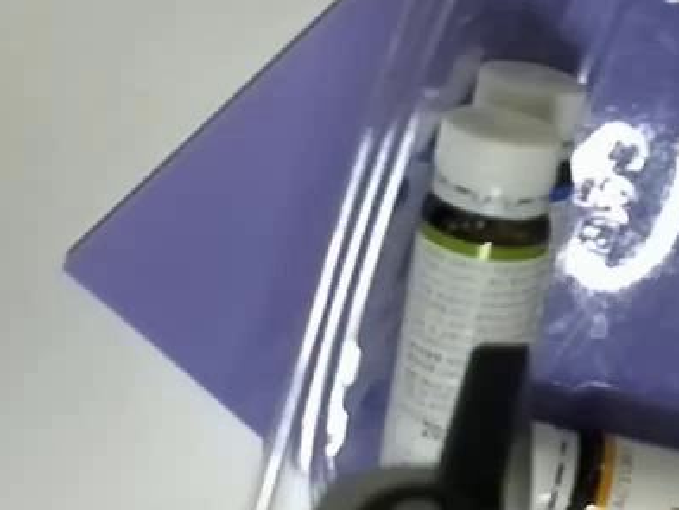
Query: How far does the camera sit from pixel (x=45, y=101)? (in mm)
Result: 273
Query: Pixel (x=280, y=177) — depth? (in mm)
Result: 273
Query: Pixel (x=453, y=382) — depth? (in mm)
Result: 242
